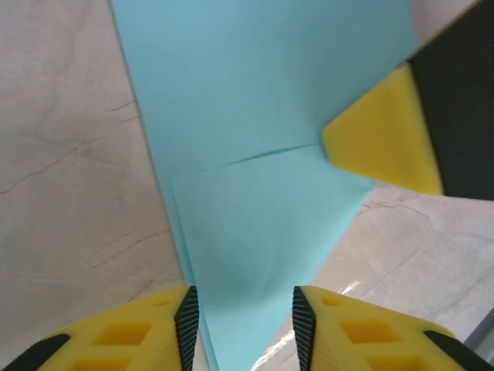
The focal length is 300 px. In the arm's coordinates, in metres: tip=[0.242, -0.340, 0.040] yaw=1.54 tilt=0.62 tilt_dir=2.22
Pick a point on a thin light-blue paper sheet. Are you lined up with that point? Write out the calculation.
Thin light-blue paper sheet: pixel (241, 81)
Where the gripper would land if lowered vertically: (213, 275)
Gap right in the picture ~ 0.011 m
Gap up in the picture ~ 0.071 m
Picture right, in the arm's axes = (cos(yaw), sin(yaw)) = (cos(1.54), sin(1.54)) = (0.031, 1.000)
Picture up, in the arm's axes = (-sin(yaw), cos(yaw)) = (-1.000, 0.031)
Move = gap right * picture right + gap up * picture up = 0.011 * (0.031, 1.000) + 0.071 * (-1.000, 0.031) = (-0.071, 0.013) m
Goal = tip + move = (0.242, -0.340) + (-0.071, 0.013) = (0.171, -0.327) m
Length of the move = sqrt((-0.071)**2 + 0.013**2) = 0.072 m
Lined up (within 0.02 m)? 0.072 >= 0.02, so no
